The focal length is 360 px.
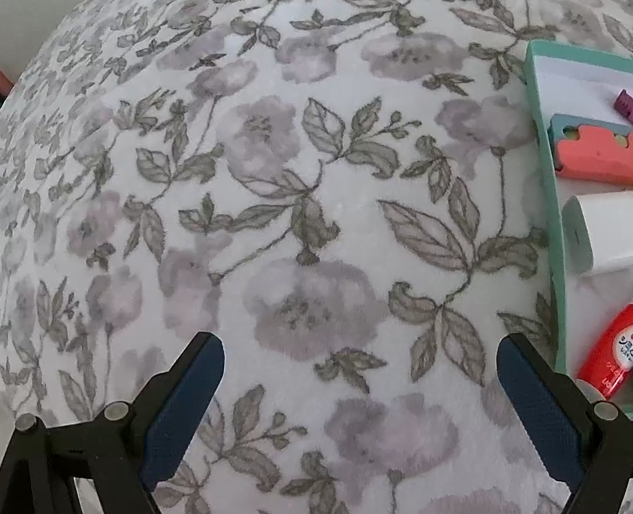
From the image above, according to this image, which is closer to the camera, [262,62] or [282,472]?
[282,472]

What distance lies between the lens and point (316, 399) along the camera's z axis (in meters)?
0.18

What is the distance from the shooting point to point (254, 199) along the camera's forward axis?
229 millimetres

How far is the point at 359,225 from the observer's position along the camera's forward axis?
8.08 inches

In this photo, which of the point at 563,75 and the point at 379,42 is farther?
the point at 379,42

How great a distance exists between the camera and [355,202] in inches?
8.27

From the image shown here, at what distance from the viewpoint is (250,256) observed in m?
0.22

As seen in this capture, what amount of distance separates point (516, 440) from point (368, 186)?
169 mm

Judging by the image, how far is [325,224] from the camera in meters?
0.21

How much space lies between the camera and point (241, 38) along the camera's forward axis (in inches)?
11.29

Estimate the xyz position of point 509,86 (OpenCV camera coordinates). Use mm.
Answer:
(133, -120, 205)

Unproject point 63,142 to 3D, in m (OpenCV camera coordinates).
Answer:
(-0.298, -0.124, 0.325)

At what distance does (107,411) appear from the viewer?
0.07 meters

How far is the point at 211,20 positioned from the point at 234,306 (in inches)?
12.21

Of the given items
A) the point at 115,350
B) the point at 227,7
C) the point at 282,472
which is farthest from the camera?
the point at 227,7

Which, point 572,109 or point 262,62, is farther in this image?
point 262,62

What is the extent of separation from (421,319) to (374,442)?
0.07 metres

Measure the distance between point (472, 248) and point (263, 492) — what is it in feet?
0.60

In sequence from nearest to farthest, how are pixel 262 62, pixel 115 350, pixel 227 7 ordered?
pixel 115 350
pixel 262 62
pixel 227 7

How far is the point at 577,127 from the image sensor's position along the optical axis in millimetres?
164

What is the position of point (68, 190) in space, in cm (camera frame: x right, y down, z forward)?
(-25.1, -6.1, 29.4)

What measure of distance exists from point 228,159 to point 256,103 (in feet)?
0.17
